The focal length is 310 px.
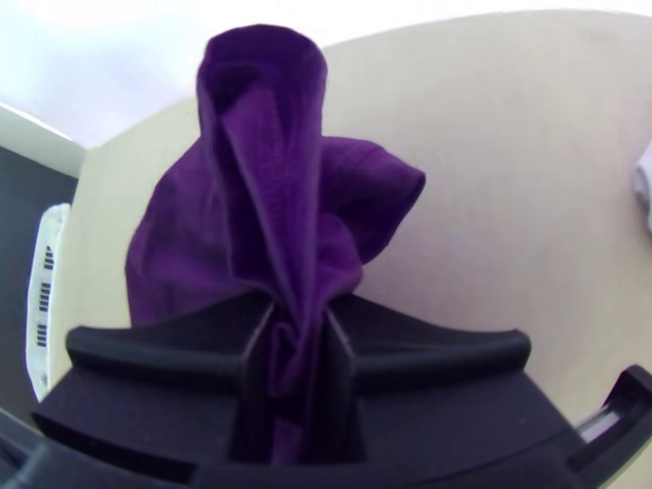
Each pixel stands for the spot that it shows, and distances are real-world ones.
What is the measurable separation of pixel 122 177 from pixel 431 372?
514mm

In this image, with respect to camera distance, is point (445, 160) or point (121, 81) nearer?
point (445, 160)

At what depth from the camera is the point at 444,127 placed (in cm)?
20.5

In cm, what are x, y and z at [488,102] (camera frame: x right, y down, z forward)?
(12.4, -10.0, 19.1)

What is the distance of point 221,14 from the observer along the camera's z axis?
0.335 m

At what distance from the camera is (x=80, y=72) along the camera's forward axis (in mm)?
418

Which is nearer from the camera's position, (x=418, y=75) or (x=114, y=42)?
(x=418, y=75)

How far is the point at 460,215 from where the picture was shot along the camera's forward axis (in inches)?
7.45

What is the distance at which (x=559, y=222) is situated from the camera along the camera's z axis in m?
0.157

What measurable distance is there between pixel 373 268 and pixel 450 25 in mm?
226

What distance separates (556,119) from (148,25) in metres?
0.538

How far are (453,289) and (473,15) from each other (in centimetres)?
24.2

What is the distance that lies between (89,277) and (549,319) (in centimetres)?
58.1

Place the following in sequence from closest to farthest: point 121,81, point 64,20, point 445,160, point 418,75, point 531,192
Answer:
1. point 531,192
2. point 445,160
3. point 418,75
4. point 64,20
5. point 121,81

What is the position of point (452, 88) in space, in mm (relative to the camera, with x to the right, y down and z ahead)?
(102, -118, 206)

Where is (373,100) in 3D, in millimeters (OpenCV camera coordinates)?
(41, -117, 236)

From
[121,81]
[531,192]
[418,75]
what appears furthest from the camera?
[121,81]

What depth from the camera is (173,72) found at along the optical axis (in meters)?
0.456

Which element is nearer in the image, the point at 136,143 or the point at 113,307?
the point at 113,307

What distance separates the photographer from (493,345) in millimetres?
44

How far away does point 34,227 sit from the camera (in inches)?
40.19

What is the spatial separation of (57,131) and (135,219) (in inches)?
30.12

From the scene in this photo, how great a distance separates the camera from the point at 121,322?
33.2 centimetres
